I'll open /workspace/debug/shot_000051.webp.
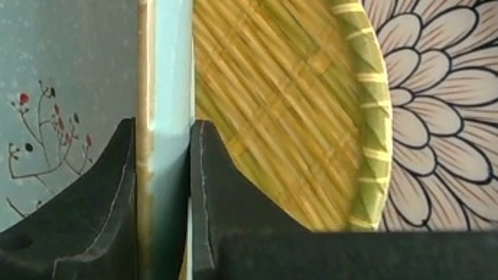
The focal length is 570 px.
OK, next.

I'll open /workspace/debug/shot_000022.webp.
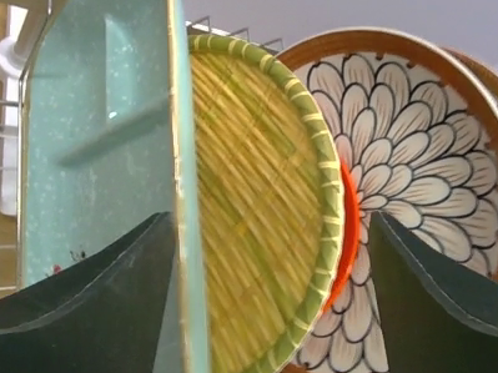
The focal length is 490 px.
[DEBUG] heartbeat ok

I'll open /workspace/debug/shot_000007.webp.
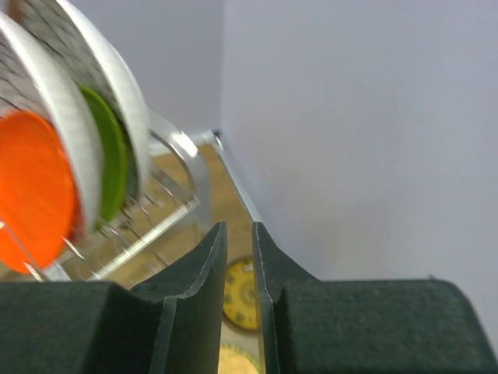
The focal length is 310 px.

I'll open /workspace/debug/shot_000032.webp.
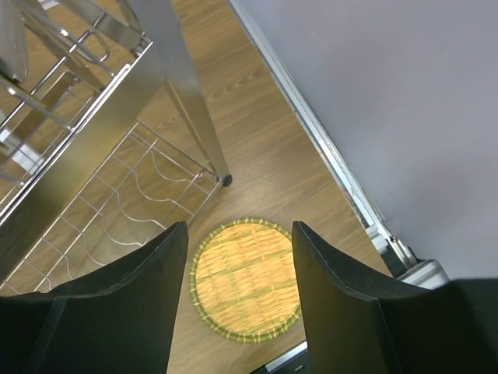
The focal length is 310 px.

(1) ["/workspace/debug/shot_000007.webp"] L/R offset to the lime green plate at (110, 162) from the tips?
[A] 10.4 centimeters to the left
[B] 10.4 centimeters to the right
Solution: A
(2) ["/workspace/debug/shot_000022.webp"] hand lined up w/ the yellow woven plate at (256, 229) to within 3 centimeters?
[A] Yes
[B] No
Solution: B
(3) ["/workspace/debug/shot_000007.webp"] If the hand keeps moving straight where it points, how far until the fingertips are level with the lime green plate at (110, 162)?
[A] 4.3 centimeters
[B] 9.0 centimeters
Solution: B
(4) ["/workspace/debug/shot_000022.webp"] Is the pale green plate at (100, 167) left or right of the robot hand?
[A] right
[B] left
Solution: B
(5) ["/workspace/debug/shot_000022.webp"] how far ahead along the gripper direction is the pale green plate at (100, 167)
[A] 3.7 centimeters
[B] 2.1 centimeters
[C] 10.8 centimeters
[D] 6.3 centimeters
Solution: D
